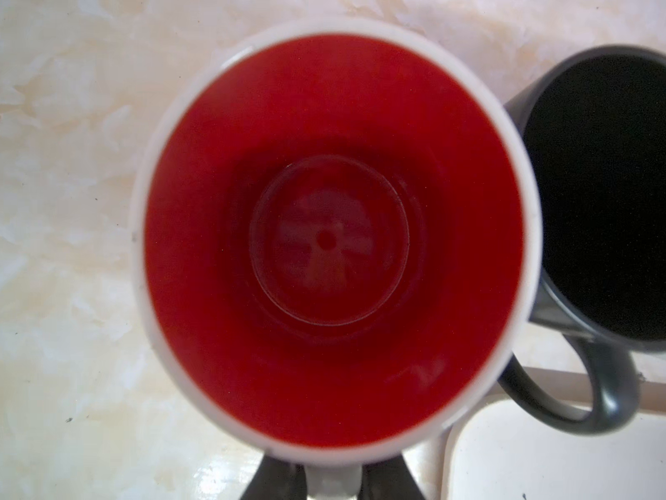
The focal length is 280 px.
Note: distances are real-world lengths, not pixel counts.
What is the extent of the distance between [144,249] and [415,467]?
0.179 m

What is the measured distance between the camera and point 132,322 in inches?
5.95

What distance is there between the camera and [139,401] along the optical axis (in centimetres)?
15.0

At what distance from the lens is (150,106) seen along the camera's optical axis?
0.513 feet

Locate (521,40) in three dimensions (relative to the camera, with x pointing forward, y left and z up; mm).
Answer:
(184, -127, 132)

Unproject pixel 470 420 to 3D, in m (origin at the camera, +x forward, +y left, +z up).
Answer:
(0.164, -0.078, -0.090)

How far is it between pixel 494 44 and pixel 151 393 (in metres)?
0.287

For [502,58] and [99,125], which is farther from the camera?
[502,58]

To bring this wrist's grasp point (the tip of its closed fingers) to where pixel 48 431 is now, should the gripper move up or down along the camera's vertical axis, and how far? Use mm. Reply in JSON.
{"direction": "down", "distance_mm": 40}

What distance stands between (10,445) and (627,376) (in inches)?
10.62

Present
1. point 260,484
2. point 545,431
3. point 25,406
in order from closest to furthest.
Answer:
1. point 260,484
2. point 25,406
3. point 545,431

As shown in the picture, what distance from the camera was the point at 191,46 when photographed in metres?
0.160

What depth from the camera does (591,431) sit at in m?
0.104

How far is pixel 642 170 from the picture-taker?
0.347 feet

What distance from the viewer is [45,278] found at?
147mm

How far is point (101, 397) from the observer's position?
0.486ft

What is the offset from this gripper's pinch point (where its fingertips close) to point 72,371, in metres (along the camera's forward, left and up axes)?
(0.051, 0.135, -0.012)

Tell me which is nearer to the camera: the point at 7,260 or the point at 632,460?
the point at 7,260

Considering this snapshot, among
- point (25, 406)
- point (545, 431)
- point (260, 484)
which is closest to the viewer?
point (260, 484)

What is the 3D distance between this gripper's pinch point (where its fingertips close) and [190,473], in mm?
112

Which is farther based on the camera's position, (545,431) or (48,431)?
(545,431)

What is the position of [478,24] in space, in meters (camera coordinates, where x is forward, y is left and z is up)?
(0.181, -0.096, 0.140)

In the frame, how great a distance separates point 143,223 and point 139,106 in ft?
0.468

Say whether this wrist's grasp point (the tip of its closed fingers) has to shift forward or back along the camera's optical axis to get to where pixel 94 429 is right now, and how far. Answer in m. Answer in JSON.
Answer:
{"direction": "forward", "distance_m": 0.051}

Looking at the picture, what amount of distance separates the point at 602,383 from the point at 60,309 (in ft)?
0.789

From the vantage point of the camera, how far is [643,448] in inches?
7.01

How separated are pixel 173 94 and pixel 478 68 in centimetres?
19.1
